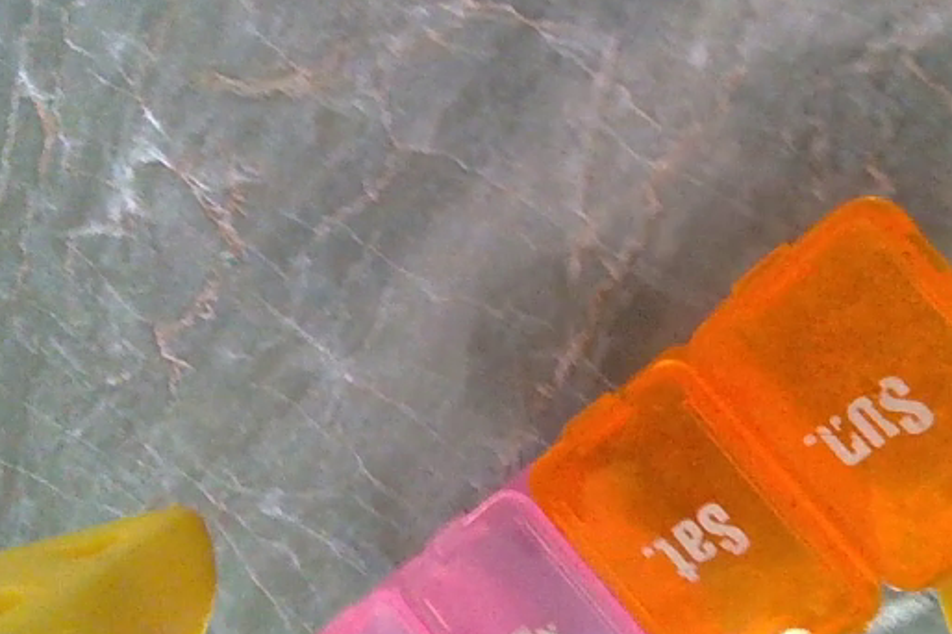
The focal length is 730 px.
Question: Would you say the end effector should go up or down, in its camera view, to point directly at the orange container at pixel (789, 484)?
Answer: up

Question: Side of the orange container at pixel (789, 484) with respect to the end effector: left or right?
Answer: right

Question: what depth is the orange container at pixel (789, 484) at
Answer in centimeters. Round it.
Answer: 8

